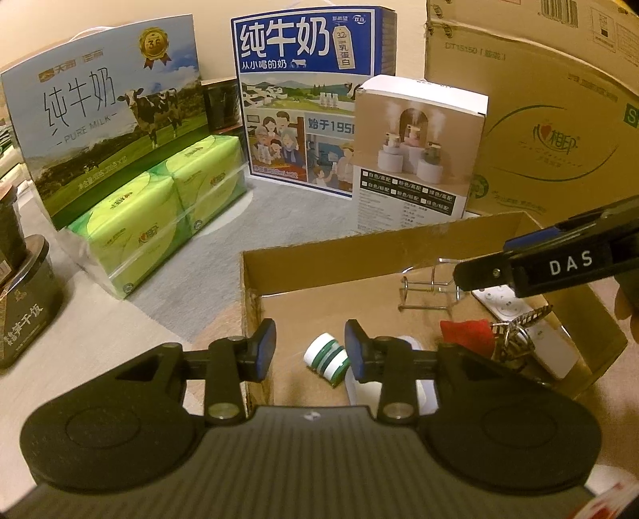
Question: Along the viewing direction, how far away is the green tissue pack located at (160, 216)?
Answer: about 30.9 centimeters

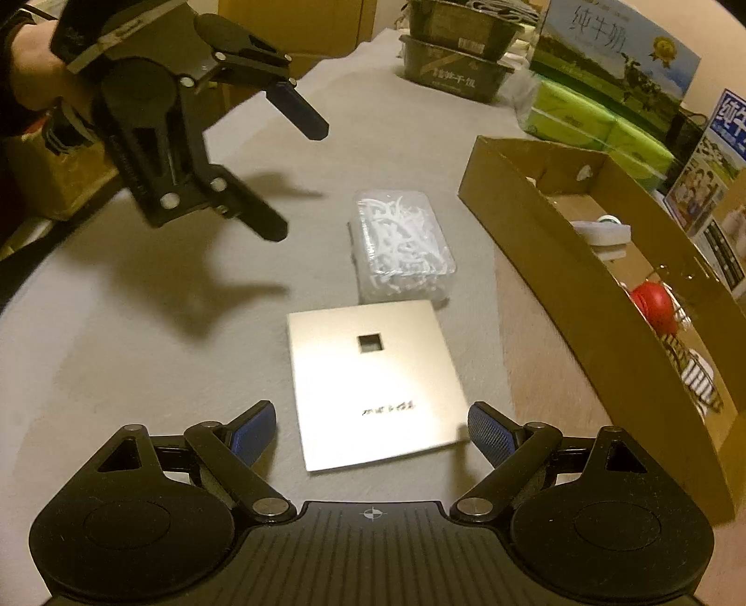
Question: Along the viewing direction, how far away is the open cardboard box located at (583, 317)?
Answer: about 19.2 centimeters

